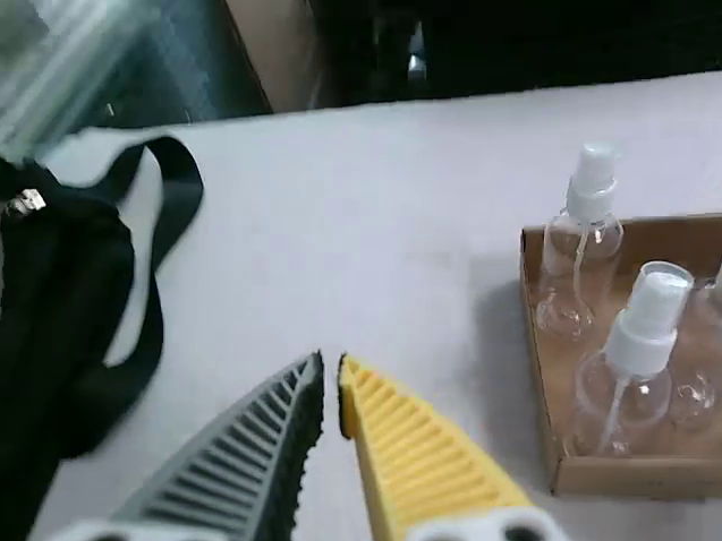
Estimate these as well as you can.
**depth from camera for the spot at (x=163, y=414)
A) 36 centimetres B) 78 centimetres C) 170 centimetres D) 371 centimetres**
A

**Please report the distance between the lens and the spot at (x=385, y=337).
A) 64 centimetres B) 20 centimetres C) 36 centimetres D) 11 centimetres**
C

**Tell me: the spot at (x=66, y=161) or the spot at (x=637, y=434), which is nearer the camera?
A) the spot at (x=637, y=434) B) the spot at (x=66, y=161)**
A

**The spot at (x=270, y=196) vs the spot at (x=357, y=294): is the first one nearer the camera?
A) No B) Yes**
A

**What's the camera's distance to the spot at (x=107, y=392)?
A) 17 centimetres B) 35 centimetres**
B

